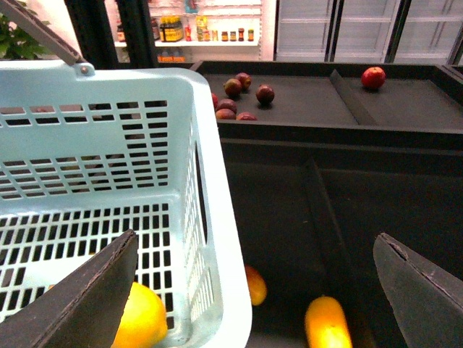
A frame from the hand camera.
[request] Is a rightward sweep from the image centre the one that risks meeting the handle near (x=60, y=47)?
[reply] no
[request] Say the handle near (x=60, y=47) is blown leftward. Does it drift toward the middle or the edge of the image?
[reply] the edge
